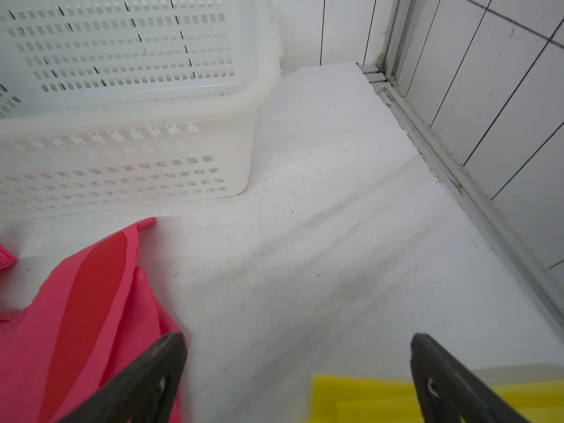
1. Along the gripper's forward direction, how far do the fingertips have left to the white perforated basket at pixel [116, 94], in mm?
309 mm
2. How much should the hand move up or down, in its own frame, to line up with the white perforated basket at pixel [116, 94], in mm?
Up 76 mm
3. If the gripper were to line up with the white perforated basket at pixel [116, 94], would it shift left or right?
Left
